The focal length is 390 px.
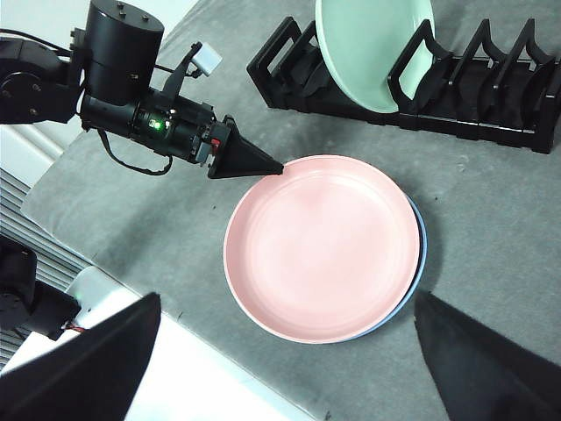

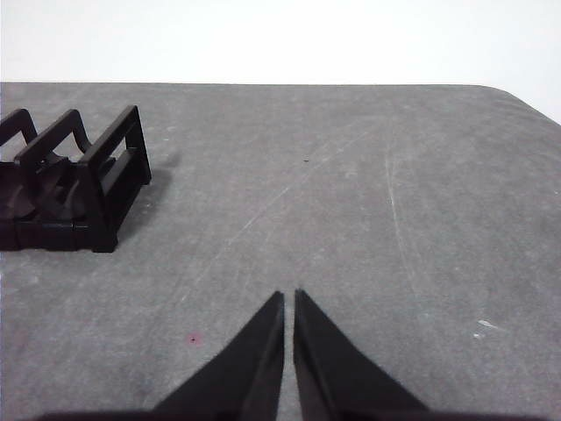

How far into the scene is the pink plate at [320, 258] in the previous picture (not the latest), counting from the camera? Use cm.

Around 43.7 centimetres.

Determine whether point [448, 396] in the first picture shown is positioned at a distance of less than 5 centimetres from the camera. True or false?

False.

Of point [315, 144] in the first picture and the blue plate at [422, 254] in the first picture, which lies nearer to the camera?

The blue plate at [422, 254] in the first picture.

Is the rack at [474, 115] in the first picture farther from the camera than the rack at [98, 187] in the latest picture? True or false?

True.

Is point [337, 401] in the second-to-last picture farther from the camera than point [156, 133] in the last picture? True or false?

False.

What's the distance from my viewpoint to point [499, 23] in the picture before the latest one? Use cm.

Around 53.5 centimetres.

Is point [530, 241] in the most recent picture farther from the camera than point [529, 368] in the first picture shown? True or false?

True.

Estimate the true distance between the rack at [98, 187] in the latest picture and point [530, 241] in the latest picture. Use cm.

Around 35.2 centimetres.

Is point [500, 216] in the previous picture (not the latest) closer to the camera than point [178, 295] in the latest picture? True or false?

False.

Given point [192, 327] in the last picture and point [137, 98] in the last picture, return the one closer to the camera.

Point [192, 327] in the last picture.

